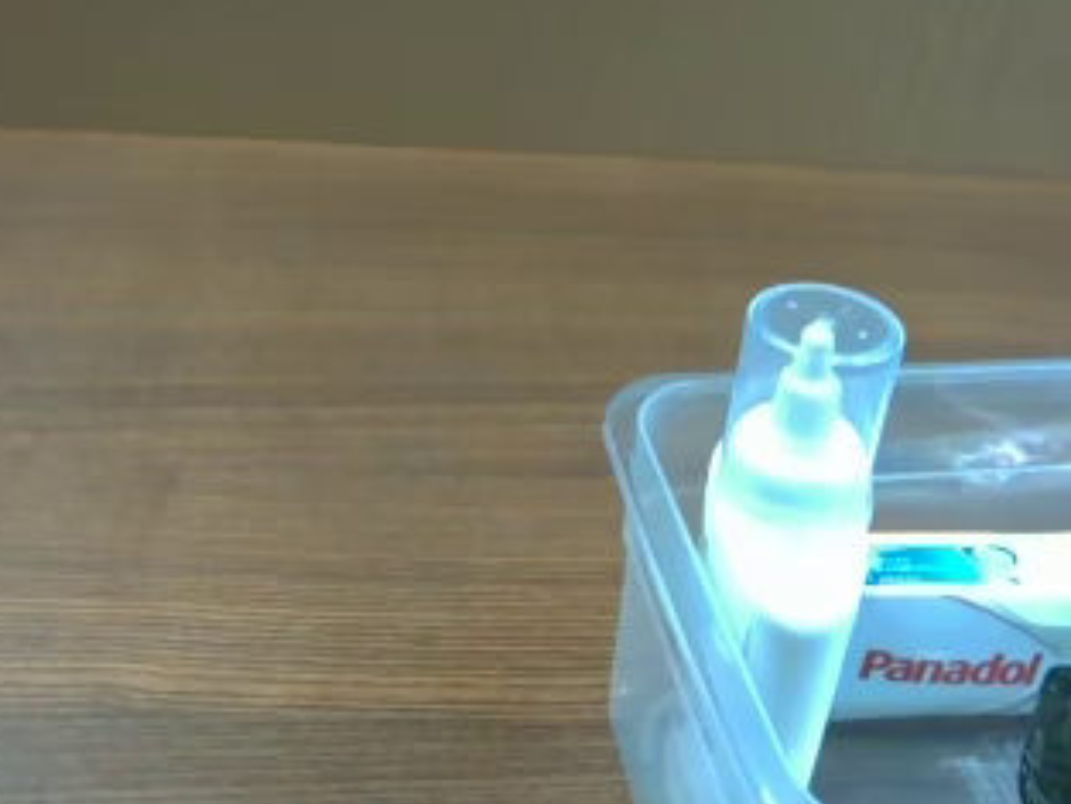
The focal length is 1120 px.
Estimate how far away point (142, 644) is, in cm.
31.1
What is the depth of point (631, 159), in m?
0.617
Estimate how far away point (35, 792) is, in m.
0.270
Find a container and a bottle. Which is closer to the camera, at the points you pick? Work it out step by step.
Container: pixel (1069, 443), depth ≈ 31.3 cm
Bottle: pixel (788, 501), depth ≈ 21.5 cm
Compare the depths: 21.5 < 31.3
Closer: bottle
